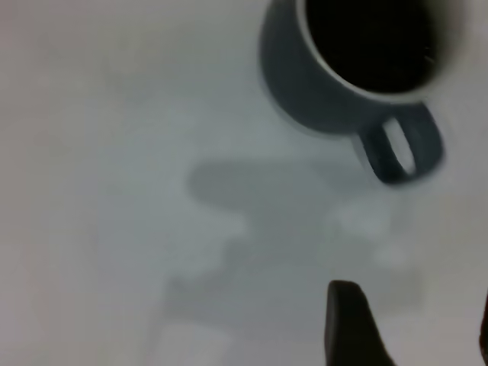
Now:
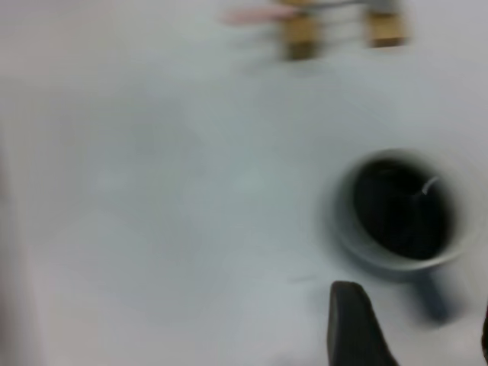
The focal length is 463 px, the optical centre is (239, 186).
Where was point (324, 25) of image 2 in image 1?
out of view
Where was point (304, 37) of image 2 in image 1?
out of view
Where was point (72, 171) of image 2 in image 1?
out of view
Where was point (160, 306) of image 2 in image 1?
[36, 40]
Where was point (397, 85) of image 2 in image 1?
out of view
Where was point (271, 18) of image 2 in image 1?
out of view
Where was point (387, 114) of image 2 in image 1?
out of view
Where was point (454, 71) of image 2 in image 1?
out of view
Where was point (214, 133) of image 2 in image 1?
out of view
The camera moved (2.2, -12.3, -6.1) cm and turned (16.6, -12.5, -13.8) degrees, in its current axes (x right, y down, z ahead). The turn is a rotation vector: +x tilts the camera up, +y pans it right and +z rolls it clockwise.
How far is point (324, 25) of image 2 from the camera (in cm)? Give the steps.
Match in image 1: out of view, so can't triangulate
Depth by eye ≈ 43.9 cm
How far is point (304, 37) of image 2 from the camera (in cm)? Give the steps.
Match in image 1: out of view, so can't triangulate
Depth by eye ≈ 42.8 cm
